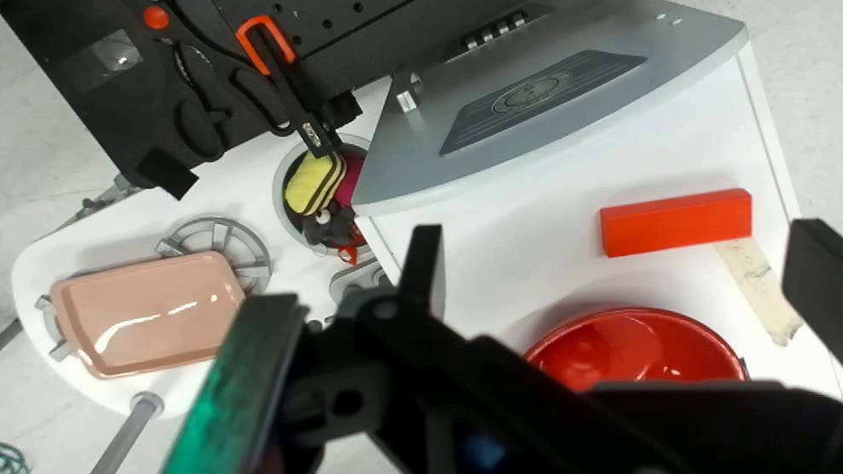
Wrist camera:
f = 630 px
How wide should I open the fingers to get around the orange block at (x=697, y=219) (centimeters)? 3.1 cm.
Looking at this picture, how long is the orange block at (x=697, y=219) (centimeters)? 9.3 cm.
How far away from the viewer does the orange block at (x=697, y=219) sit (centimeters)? 38.9 cm.
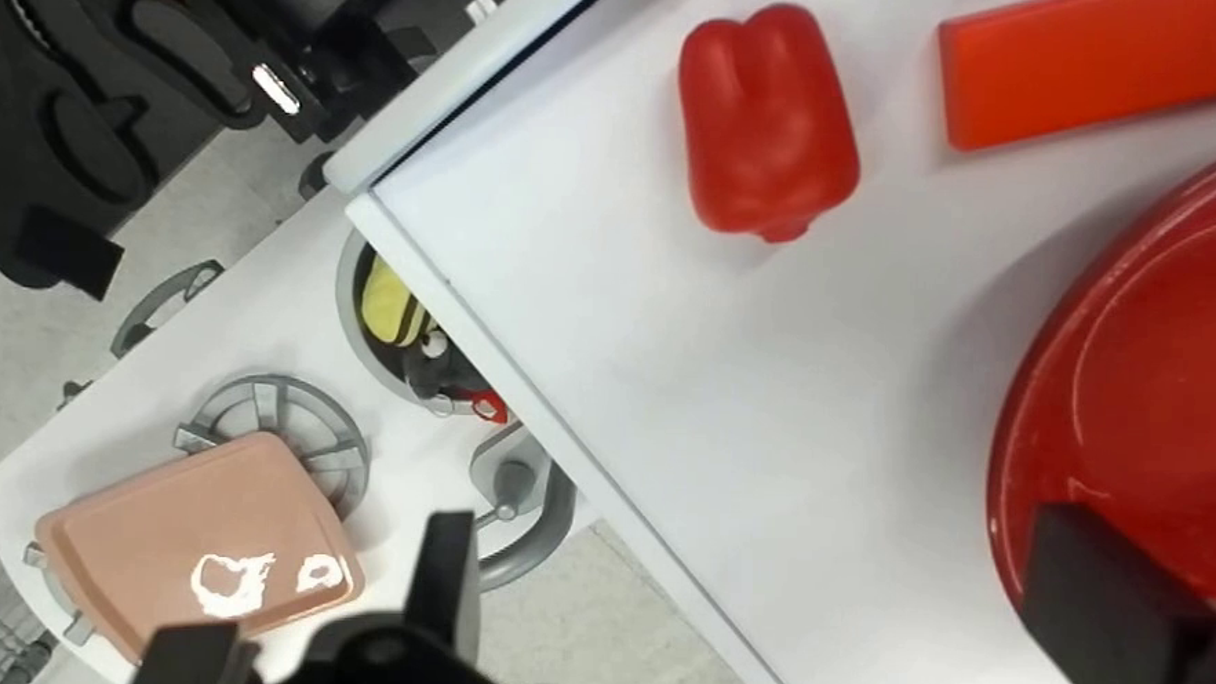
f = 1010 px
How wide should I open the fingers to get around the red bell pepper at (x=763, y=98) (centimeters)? 3.6 cm.
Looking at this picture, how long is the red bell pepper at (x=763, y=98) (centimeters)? 5.0 cm.
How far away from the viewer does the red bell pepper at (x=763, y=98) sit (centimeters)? 22.1 cm.
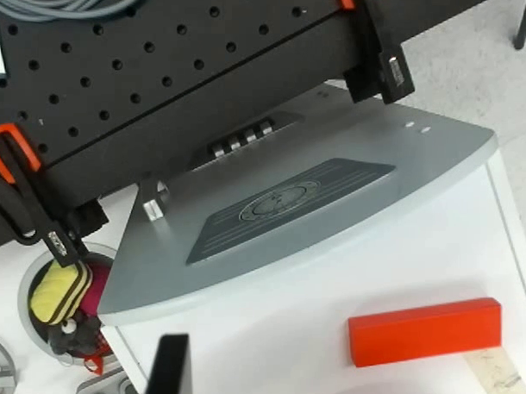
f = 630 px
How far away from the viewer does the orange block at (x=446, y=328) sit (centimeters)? 38.9 cm.
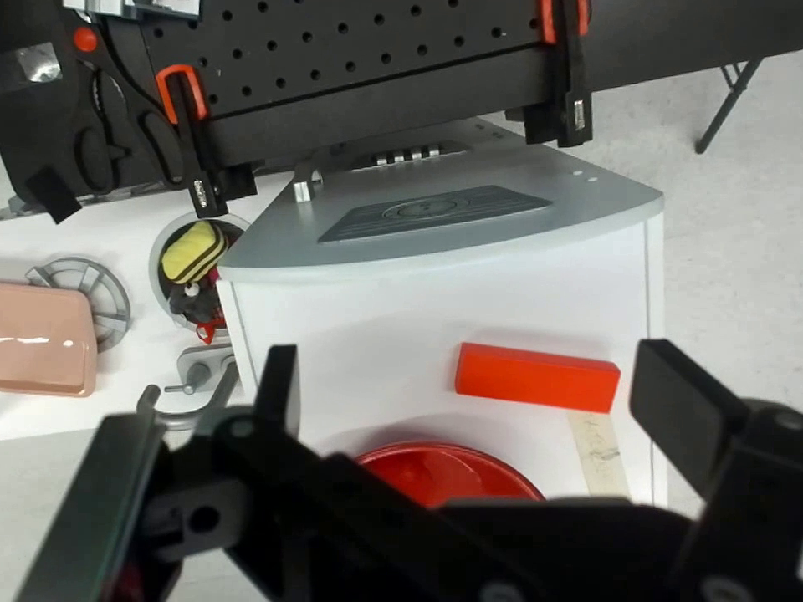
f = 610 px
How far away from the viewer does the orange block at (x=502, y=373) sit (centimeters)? 36.5 cm.
